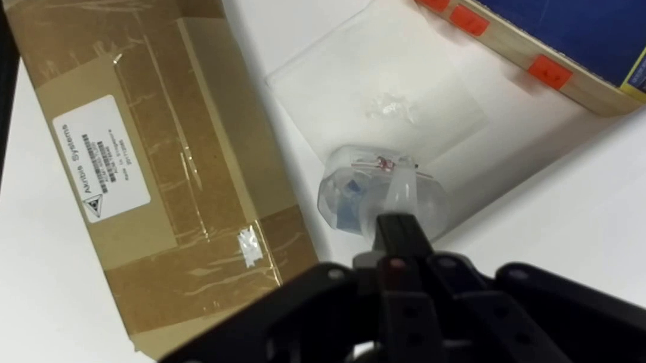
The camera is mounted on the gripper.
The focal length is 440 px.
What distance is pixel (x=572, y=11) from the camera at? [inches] 11.5
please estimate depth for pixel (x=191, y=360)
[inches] 3.4
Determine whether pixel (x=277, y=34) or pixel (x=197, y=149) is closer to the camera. pixel (x=197, y=149)
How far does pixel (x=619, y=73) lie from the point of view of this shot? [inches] 11.5
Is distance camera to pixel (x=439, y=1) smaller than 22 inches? yep
